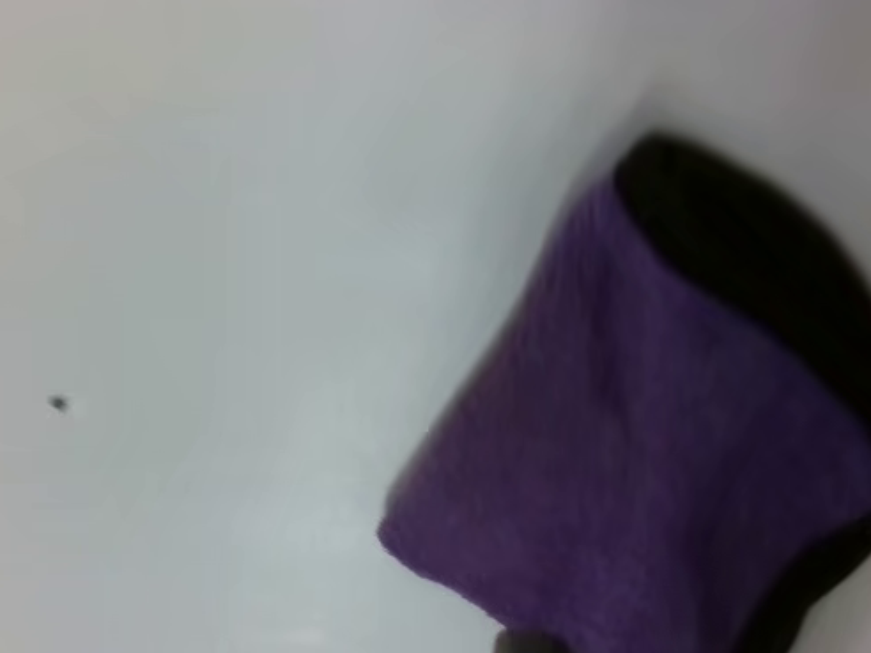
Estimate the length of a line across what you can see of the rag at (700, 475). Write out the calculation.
True size ≈ 10.2 cm
Opposite edges: (501, 335), (844, 576)
Size in the image = √((844 − 501)² + (576 − 335)²) = 419 px
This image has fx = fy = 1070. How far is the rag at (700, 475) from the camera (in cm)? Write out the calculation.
Depth = focal length × true size / size in the image = 1070 × 10.2 / 419 = 26.0 cm
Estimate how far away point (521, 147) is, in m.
0.239
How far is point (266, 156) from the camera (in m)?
0.248
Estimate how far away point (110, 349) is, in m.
0.274
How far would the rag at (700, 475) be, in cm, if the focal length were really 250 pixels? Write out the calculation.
Depth = focal length × true size / size in the image = 250 × 10.2 / 419 = 6.1 cm
